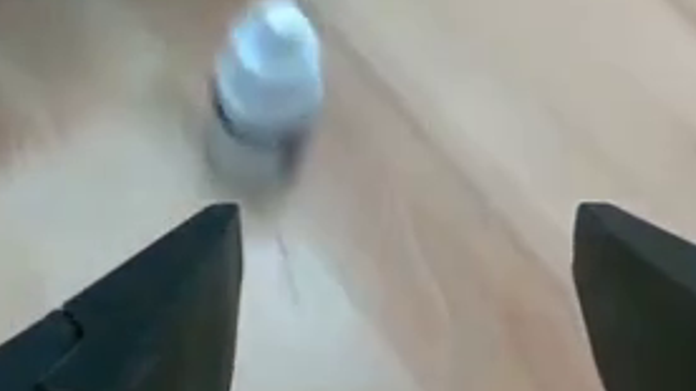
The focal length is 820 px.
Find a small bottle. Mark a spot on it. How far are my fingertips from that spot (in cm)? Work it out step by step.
Where the fingertips would meet: at (410, 231), depth ~ 10.9 cm
Small bottle: at (268, 64), depth ~ 13.7 cm
Ahead = object depth - fingertip depth = 13.7 - 10.9 = 2.8 cm
Right of the fingertips ~ -2.1 cm
Down from the fingertips ~ -2.3 cm
Distance = sqrt(ahead**2 + right**2 + down**2) = sqrt(2.8**2 + (-2.1)**2 + (-2.3)**2) = 4.2 cm
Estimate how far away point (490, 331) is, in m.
0.160
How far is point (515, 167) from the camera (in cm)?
17.8
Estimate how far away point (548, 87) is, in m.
0.189
